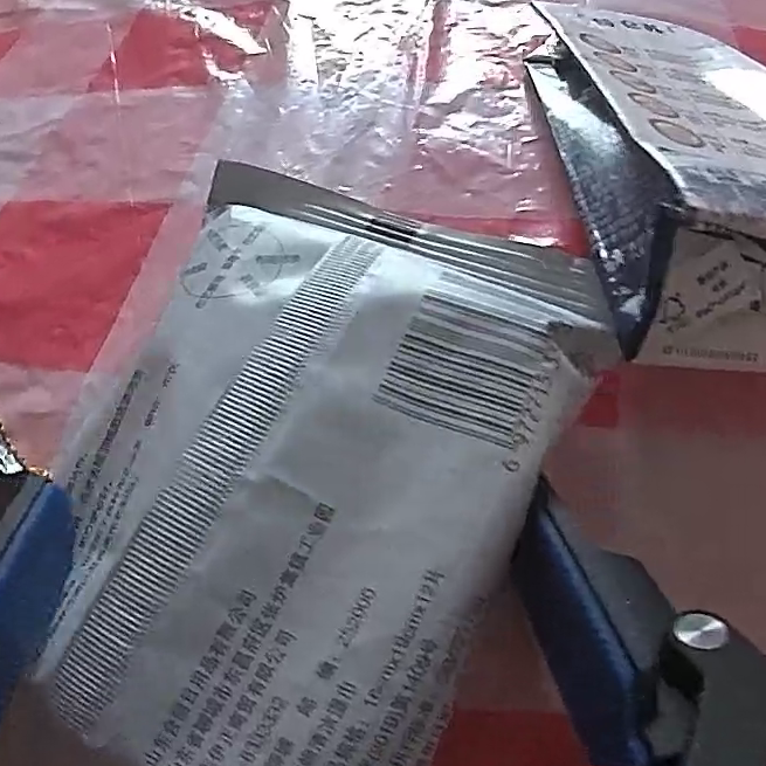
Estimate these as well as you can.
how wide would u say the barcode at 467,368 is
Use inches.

around 1.0 inches

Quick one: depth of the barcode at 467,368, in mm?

around 114 millimeters

